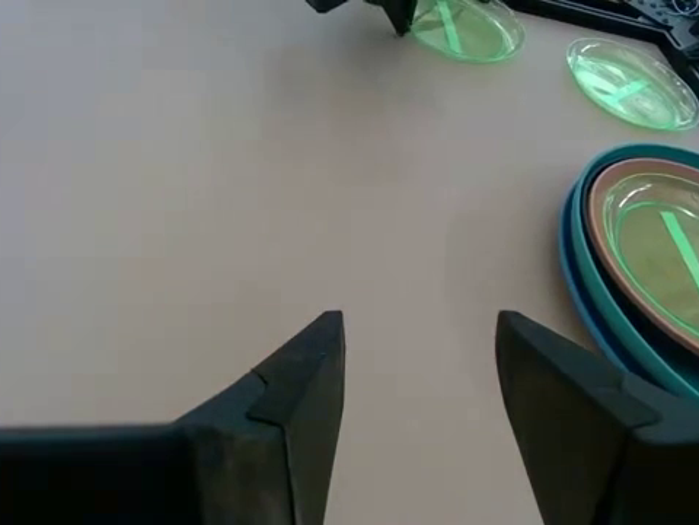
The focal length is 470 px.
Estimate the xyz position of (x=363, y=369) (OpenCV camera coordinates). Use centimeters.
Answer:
(0.8, 5.7, 25.5)

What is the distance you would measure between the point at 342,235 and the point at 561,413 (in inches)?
9.34

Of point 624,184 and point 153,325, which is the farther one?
point 624,184

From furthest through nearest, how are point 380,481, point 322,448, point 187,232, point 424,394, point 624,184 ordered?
point 624,184 → point 187,232 → point 424,394 → point 380,481 → point 322,448

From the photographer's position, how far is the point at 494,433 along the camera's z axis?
0.812 feet

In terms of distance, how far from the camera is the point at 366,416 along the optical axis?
0.790 feet

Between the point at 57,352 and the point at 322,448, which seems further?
the point at 57,352

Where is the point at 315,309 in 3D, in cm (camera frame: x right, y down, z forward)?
(-1.9, 2.7, 27.1)

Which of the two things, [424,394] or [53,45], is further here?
[53,45]

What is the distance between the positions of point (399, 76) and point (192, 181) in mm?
219

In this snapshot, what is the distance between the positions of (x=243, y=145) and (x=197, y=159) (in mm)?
34

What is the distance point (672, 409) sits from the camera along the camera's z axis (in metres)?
0.06

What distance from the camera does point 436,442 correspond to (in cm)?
23.9

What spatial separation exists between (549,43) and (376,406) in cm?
47.7

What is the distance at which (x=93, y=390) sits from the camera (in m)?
0.22

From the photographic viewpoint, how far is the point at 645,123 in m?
0.47

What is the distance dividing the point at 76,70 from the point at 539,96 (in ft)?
1.30

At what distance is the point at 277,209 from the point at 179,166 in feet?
0.23

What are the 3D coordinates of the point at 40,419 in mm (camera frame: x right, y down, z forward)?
(-136, 69, 213)

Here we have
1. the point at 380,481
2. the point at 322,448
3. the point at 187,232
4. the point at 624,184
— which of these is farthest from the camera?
the point at 624,184

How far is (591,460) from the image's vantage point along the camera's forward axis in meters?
0.07

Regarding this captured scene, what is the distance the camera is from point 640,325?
281mm

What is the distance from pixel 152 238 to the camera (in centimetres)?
27.7
